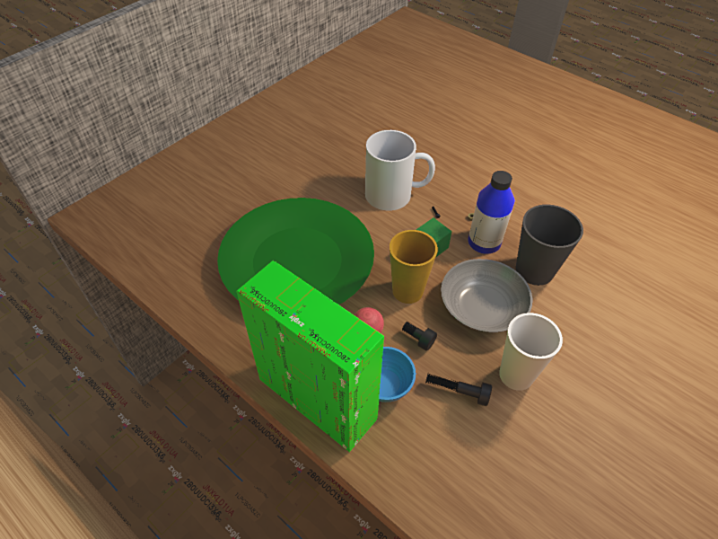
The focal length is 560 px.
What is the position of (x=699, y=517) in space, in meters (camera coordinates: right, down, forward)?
(0.411, 0.299, 0.679)

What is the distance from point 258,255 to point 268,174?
0.202m

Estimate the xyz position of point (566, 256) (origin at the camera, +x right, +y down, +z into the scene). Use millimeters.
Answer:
(310, -19, 839)

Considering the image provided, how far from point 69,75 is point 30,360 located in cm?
92.1

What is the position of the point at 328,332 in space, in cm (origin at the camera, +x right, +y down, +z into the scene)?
(-3.2, 6.7, 59.3)

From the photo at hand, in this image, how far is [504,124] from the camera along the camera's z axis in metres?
1.161

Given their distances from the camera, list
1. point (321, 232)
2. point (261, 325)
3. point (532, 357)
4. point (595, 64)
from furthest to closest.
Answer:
point (595, 64)
point (321, 232)
point (532, 357)
point (261, 325)

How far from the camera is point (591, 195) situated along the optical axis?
1031 millimetres

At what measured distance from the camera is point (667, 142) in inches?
44.46

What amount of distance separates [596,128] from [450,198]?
38.2 cm

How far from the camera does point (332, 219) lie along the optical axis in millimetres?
967

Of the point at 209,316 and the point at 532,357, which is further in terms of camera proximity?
the point at 209,316

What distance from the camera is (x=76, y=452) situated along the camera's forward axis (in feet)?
4.401

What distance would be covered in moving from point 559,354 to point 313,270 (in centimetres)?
39.4

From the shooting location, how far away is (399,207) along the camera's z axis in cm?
100.3

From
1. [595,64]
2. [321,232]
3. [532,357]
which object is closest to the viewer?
[532,357]

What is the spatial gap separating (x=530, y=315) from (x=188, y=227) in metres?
0.585

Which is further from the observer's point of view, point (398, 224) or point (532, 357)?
point (398, 224)

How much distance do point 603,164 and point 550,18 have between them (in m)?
1.050

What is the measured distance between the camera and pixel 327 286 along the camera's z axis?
2.914 feet

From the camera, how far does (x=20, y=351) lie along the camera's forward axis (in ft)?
4.960

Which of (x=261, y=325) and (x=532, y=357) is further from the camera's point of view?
(x=532, y=357)

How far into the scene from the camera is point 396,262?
80.0cm
